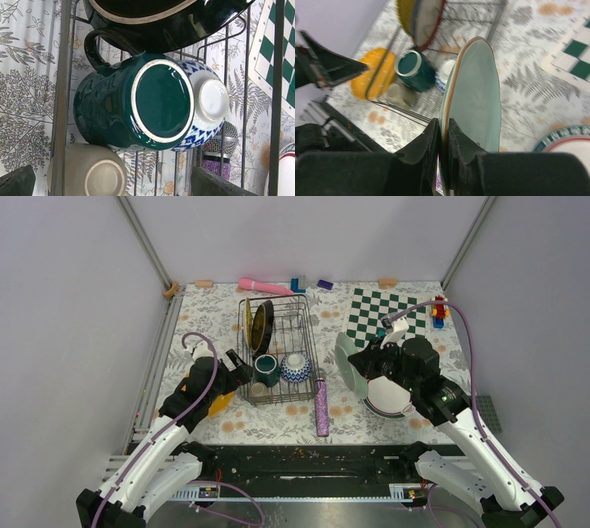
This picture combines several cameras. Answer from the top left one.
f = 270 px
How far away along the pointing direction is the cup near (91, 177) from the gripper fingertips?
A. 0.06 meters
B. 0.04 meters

B

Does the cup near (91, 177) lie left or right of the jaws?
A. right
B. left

B

